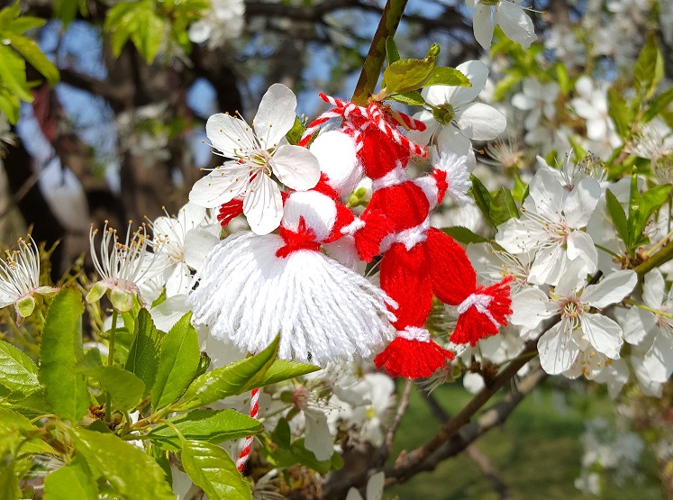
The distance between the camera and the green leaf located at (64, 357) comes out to 6.7 inches.
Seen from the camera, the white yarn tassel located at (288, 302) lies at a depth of 7.2 inches.
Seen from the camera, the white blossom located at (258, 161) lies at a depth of 7.6 inches.
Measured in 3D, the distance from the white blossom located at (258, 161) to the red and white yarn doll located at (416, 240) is 1.4 inches.
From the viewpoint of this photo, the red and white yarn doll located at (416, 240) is 7.8 inches away.
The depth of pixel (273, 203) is 7.5 inches.
